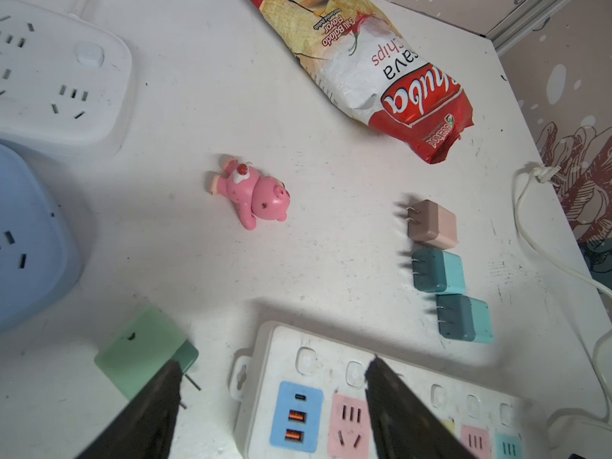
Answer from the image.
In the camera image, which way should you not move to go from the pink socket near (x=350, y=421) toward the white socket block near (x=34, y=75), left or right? Right.
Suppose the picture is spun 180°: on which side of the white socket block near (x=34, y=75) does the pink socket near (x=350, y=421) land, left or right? Left.
